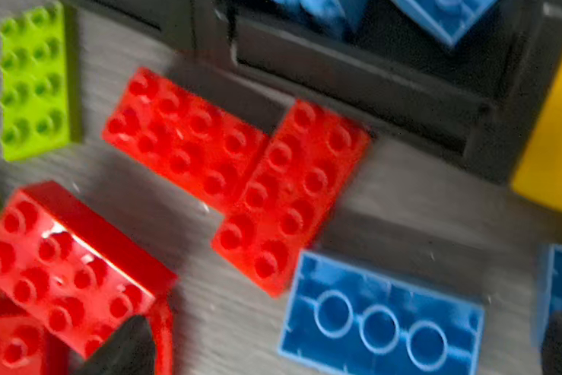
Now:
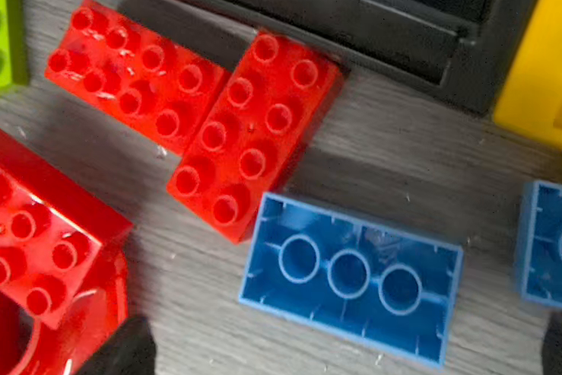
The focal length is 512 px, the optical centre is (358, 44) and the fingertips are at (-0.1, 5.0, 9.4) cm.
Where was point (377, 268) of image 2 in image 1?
[406, 324]
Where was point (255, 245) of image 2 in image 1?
[293, 300]
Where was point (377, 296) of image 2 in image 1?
[405, 351]
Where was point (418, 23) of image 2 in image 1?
[442, 100]
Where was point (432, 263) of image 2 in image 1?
[456, 321]
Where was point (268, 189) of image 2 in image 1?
[304, 246]
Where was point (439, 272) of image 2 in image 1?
[463, 330]
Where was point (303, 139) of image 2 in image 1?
[336, 199]
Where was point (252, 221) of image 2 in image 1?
[290, 277]
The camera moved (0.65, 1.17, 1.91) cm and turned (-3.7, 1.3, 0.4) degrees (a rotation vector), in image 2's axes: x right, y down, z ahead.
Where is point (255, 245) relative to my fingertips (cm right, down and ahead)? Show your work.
Same point in image 1: (293, 300)
Lens distortion: small
Corrected for the turn = (293, 300) rotated by (3.7, -1.3, -0.4) degrees = (285, 261)
Shift in x = 285 - 255 = 30 px
Pixels from centre = 285 - 358 = -73 px
Depth = (focal length · move right - pixels from centre · move ahead) / shift = (512 · 0.65 - (-73) · 1.91) / 30 = (332.8 - (-139.43)) / 30 = 472.23 / 30 = 15.7 cm
Right of the camera ≈ -3.1 cm
Down from the camera ≈ 5.7 cm
Offset = (right, down, depth) - fingertips = (-3.1, 5.7, 15.7) - (-0.1, 5.0, 9.4) = (-3.0, 0.7, 6.3) cm
If I closed now, would that point be between the fingertips? no
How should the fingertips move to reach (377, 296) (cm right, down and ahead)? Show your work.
Same point in image 1: (405, 351)
Lens distortion: small
Corrected for the turn = (405, 351) rotated by (3.7, -1.3, -0.4) degrees = (394, 307)
Shift in x = 394 - 377 = 17 px
Pixels from centre = 394 - 358 = 36 px
Depth = (focal length · move right - pixels from centre · move ahead) / shift = (512 · 0.65 - 36 · 1.91) / 17 = (332.8 - 68.76) / 17 = 264.04 / 17 = 15.5 cm
Right of the camera ≈ 0.6 cm
Down from the camera ≈ 7.1 cm
Offset = (right, down, depth) - fingertips = (0.6, 7.1, 15.5) - (-0.1, 5.0, 9.4) = (0.7, 2.1, 6.1) cm
If I closed now, would that point be between the fingertips? no
